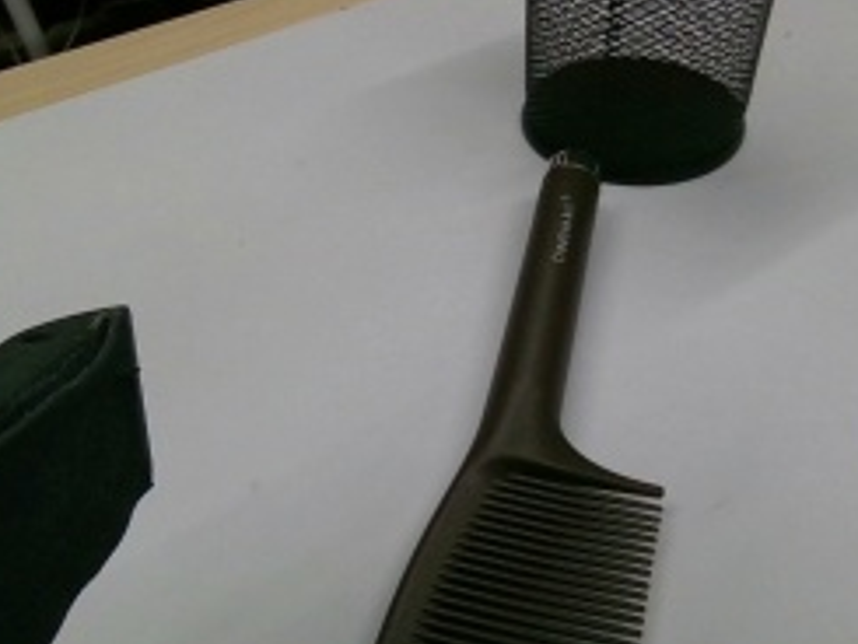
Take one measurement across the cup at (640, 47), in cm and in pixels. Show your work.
True span ≈ 7.6 cm
Edge pixels: (528, 45), (759, 50)
Span in the image = √((759 - 528)² + (50 - 45)²) = 231 px
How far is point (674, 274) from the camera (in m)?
0.233
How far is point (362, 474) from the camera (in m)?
0.188
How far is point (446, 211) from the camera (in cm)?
26.0
